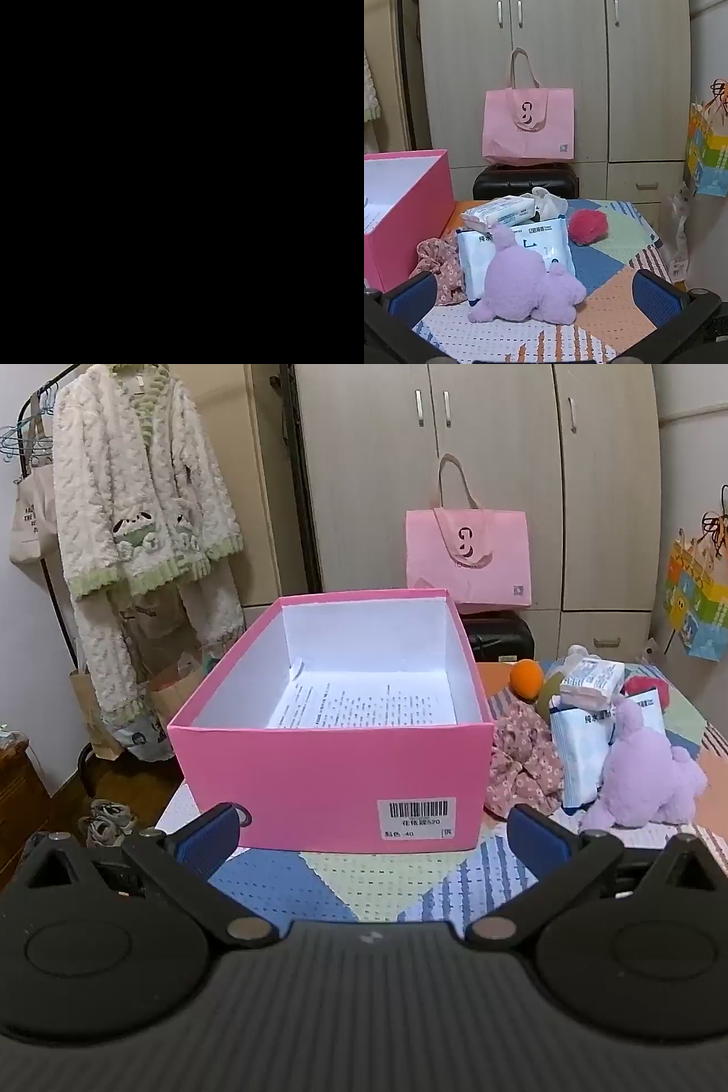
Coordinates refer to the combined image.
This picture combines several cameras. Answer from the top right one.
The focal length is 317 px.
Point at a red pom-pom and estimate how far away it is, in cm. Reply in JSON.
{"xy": [588, 227], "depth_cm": 43.3}
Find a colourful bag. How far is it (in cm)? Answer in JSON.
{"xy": [713, 158], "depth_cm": 78.4}
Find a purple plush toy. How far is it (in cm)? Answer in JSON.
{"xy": [526, 286], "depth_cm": 29.4}
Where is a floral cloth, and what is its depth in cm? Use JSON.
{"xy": [439, 261], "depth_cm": 36.4}
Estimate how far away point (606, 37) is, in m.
1.033
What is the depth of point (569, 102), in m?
1.045
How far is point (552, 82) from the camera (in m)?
1.111
